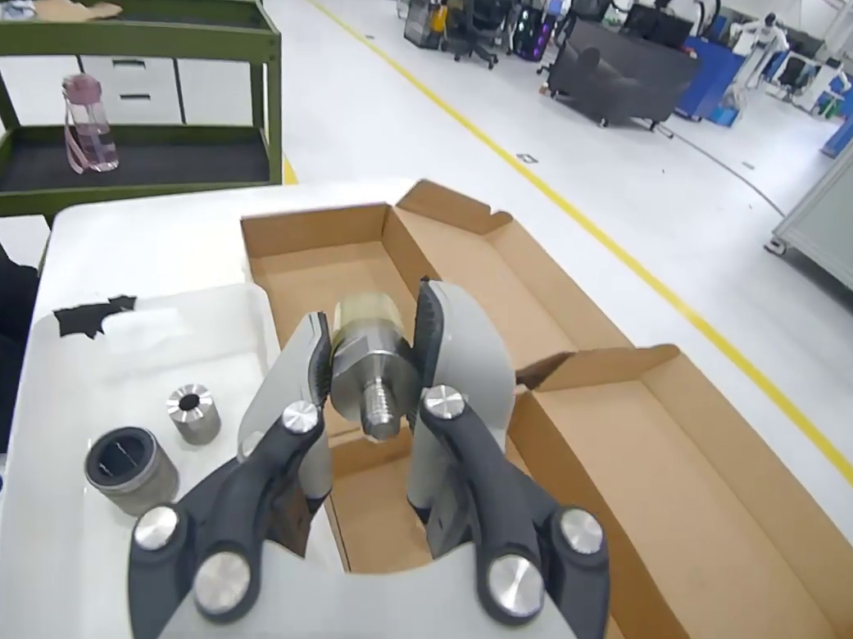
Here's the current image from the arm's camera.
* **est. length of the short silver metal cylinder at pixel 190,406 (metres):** 0.061
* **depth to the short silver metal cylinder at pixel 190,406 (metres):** 0.356
